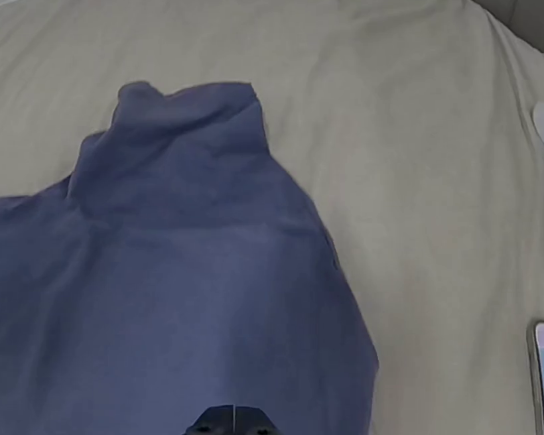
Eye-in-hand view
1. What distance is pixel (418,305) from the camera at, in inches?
around 9.6 inches
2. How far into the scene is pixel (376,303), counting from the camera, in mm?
around 245 millimetres
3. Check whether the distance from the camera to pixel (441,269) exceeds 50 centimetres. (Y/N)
N
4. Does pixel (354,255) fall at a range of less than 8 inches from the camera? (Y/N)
N
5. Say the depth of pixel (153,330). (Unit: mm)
around 218 millimetres
